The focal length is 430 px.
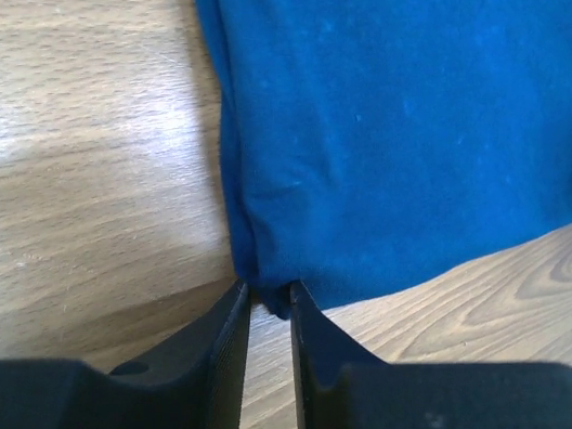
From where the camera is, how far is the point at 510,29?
0.193m

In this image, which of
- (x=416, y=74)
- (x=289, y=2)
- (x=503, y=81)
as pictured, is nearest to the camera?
(x=289, y=2)

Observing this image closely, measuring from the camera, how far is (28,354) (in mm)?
119

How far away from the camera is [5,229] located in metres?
0.115

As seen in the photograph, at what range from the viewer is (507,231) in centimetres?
19.4

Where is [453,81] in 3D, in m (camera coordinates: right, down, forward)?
(0.068, -0.054, 0.174)

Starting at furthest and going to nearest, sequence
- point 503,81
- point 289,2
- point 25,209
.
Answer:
point 503,81 > point 289,2 > point 25,209

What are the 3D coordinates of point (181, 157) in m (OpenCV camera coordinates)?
(-0.034, -0.018, 0.139)

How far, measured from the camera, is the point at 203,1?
0.135 meters

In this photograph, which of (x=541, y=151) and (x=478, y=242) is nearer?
(x=478, y=242)

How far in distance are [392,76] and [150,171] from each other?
0.309 feet

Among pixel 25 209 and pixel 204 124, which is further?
pixel 204 124

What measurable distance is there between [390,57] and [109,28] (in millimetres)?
96

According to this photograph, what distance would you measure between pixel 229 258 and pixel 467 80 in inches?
4.82

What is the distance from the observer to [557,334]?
10.32 inches

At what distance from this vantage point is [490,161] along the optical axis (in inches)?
7.31

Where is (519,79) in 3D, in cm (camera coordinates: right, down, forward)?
(10.7, -6.2, 19.6)

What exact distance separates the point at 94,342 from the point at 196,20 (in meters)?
0.107

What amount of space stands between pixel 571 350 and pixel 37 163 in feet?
1.044

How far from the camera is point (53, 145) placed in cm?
12.0

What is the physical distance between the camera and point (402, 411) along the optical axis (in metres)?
0.030

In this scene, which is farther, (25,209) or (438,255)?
(438,255)

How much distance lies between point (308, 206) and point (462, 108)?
3.31 inches
